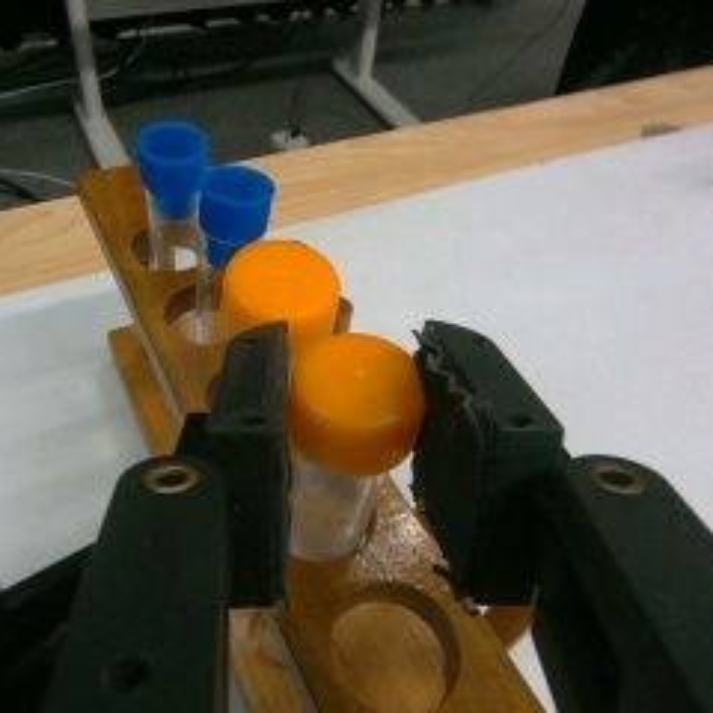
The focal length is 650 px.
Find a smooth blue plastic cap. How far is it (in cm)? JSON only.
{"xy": [170, 141], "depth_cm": 15.5}
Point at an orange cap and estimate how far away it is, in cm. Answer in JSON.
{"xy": [357, 399], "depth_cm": 9.1}
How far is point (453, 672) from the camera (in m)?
0.112
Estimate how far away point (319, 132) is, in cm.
164.5
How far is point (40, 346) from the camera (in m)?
0.269
